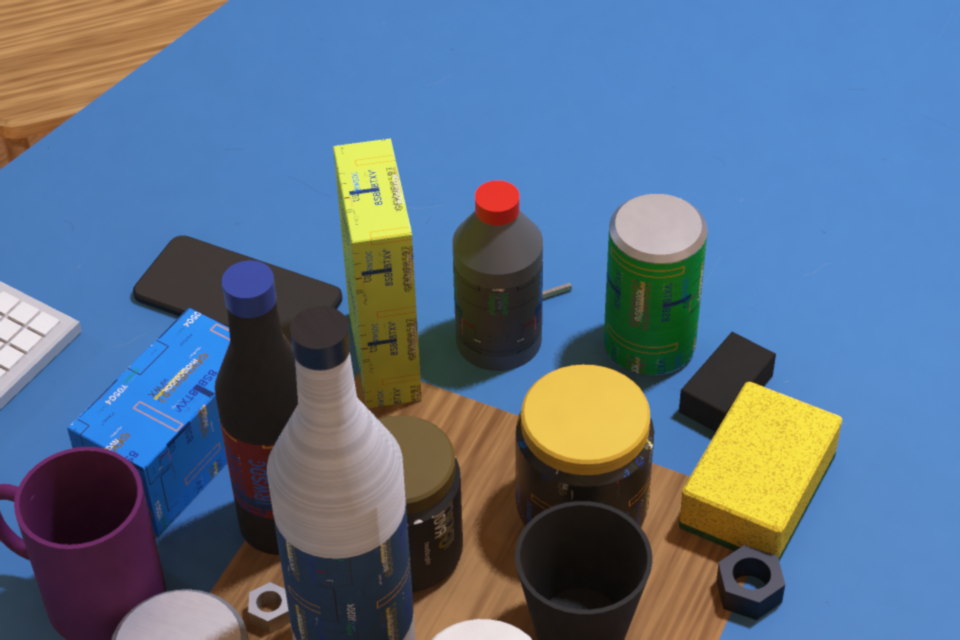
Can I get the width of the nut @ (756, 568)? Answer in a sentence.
The breadth of the nut @ (756, 568) is about 4 cm.
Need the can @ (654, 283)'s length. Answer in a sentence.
The longest measurement of the can @ (654, 283) is around 13 cm.
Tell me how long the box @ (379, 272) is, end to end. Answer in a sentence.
The maximum extent of the box @ (379, 272) is roughly 19 cm.
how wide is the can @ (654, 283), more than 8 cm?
Nope.
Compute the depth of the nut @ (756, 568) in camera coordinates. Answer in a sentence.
The nut @ (756, 568) is at a depth of 124 cm.
